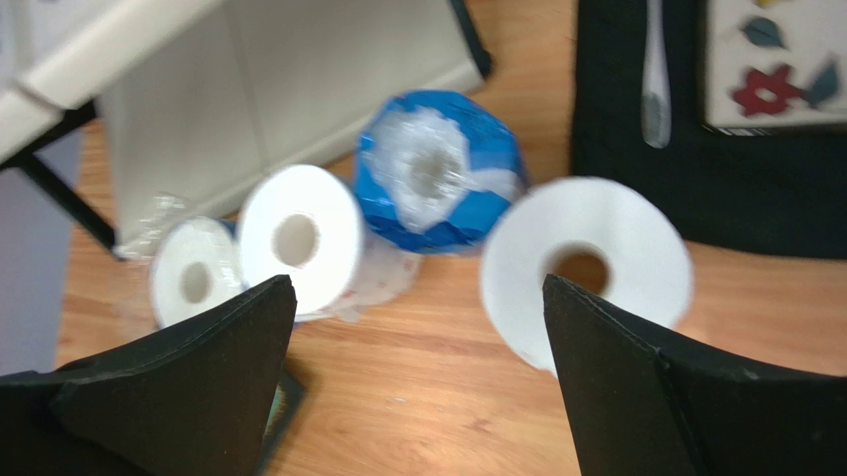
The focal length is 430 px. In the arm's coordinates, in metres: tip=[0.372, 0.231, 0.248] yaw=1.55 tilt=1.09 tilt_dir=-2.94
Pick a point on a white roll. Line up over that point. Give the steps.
White roll: at (587, 268)
Where the gripper would land: (491, 293)
Error right in the picture ≈ 0.054 m
Error up in the picture ≈ 0.013 m
Picture right, in the arm's axes = (cos(yaw), sin(yaw)) = (cos(1.55), sin(1.55)) = (0.021, 1.000)
Picture up, in the arm's axes = (-sin(yaw), cos(yaw)) = (-1.000, 0.021)
Move = error right × picture right + error up × picture up = 0.054 × (0.021, 1.000) + 0.013 × (-1.000, 0.021) = (-0.012, 0.054) m
Target = tip + move = (0.372, 0.231) + (-0.012, 0.054) = (0.360, 0.285) m
Length of the move = √((-0.012)² + 0.054²) = 0.055 m
Lined up to begin with (within 0.02 m)? 0.055 ≥ 0.02, so no
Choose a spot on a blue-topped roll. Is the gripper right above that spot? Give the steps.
Blue-topped roll: at (437, 174)
Where the gripper would land: (491, 293)
Error right in the picture ≈ -0.029 m
Error up in the picture ≈ 0.072 m
Picture right, in the arm's axes = (cos(yaw), sin(yaw)) = (cos(1.55), sin(1.55)) = (0.021, 1.000)
Picture up, in the arm's axes = (-sin(yaw), cos(yaw)) = (-1.000, 0.021)
Move = error right × picture right + error up × picture up = -0.029 × (0.021, 1.000) + 0.072 × (-1.000, 0.021) = (-0.073, -0.027) m
Target = tip + move = (0.372, 0.231) + (-0.073, -0.027) = (0.299, 0.204) m
Length of the move = √((-0.073)² + (-0.027)²) = 0.078 m
Lined up (within 0.02 m)? 0.078 ≥ 0.02, so no
